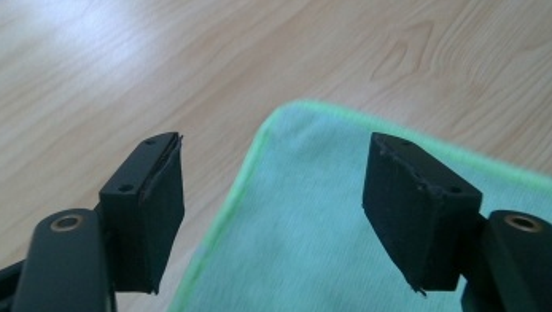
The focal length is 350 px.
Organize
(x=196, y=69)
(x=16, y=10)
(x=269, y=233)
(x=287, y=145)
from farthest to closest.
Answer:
(x=16, y=10) > (x=196, y=69) > (x=287, y=145) > (x=269, y=233)

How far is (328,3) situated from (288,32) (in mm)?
35

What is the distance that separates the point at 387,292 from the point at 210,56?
0.147 meters

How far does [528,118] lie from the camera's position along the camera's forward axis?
0.586ft

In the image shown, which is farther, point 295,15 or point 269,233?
point 295,15

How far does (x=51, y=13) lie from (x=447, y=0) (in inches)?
9.76

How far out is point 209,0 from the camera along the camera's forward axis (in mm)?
217

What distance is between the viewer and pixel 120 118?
0.565 feet

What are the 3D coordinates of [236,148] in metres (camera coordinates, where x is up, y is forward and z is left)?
(0.003, 0.165, 0.019)

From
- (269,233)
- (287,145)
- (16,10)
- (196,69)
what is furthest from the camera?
(16,10)

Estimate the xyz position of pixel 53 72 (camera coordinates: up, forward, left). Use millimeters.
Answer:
(47, 187, 126)

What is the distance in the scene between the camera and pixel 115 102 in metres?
0.177

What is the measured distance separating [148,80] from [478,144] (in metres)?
0.170

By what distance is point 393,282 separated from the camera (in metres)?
0.138

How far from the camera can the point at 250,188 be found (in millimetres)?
156

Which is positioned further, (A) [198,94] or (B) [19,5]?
(B) [19,5]

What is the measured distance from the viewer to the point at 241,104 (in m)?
0.178

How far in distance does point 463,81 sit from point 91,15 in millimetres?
221

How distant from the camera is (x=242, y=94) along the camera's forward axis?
181 mm

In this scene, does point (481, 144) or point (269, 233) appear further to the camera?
point (481, 144)

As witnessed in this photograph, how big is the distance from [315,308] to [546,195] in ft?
0.374

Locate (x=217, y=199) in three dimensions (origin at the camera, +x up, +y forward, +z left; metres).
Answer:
(-0.020, 0.153, 0.027)

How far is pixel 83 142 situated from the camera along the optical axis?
0.165m
